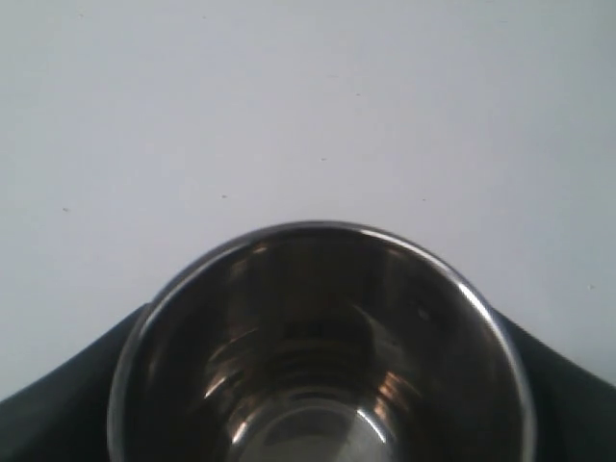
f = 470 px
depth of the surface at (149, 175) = 25.0 centimetres
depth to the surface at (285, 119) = 28.7 centimetres
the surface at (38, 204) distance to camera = 23.1 centimetres
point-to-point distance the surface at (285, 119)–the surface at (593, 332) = 19.3 centimetres
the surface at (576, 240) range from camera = 24.7 centimetres
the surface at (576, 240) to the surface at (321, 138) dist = 14.6 centimetres
